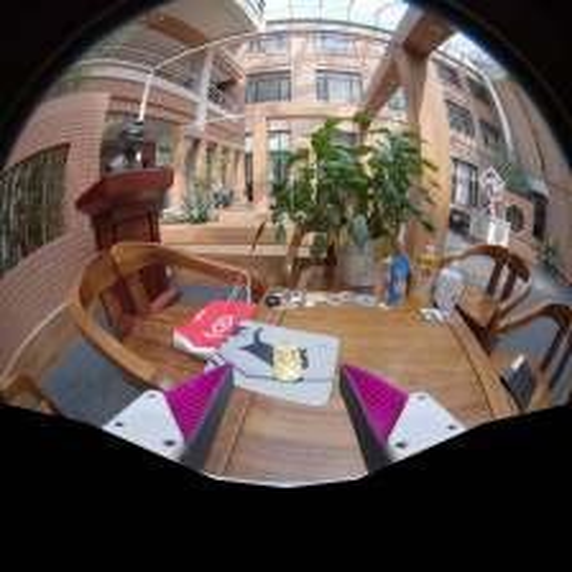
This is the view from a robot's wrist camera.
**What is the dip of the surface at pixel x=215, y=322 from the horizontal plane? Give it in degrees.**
15

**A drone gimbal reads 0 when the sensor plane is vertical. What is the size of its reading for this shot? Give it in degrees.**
27

